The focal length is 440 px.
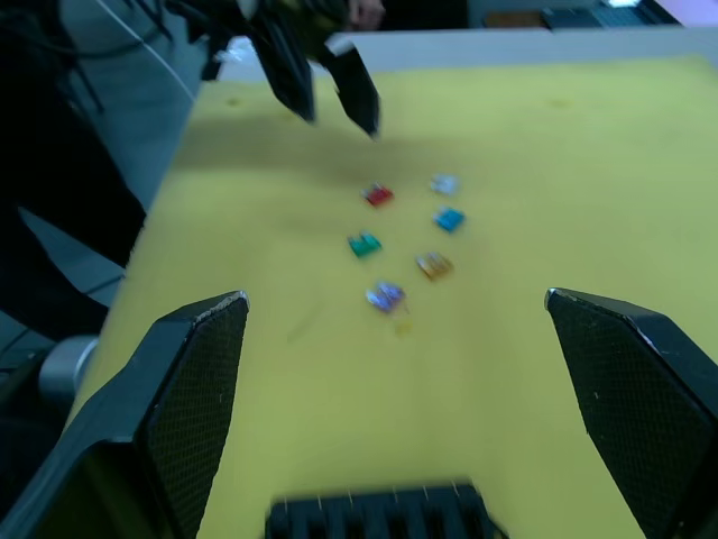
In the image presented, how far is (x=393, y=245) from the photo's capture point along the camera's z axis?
0.32 m

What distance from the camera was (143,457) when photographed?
0.06m

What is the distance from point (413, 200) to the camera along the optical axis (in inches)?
13.60

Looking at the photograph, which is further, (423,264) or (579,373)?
(423,264)

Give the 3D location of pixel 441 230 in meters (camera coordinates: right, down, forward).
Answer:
(0.061, -0.028, 0.324)

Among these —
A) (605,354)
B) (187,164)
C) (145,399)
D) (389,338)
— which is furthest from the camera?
(187,164)

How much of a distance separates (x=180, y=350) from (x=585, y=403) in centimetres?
7.7

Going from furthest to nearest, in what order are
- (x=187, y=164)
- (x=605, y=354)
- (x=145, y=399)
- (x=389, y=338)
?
(x=187, y=164)
(x=389, y=338)
(x=605, y=354)
(x=145, y=399)

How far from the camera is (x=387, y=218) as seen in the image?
0.33 m

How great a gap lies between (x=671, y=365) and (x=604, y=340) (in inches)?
0.63

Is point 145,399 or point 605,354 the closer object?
point 145,399

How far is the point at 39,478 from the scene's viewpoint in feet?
0.17

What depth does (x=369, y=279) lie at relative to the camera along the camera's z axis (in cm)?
29.5

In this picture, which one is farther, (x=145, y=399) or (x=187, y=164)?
(x=187, y=164)

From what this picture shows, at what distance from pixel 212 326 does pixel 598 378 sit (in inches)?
2.84

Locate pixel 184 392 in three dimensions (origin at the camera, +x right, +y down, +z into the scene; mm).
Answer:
(-26, 19, 66)

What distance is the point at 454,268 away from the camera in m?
0.30

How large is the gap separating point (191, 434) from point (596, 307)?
0.08m

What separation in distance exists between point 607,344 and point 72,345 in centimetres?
45.7

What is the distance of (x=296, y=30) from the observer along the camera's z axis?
302 millimetres

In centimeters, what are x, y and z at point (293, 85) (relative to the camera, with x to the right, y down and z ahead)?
(-4.3, -12.2, 29.1)

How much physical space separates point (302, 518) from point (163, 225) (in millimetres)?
249

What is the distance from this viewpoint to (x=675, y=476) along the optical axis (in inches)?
2.44
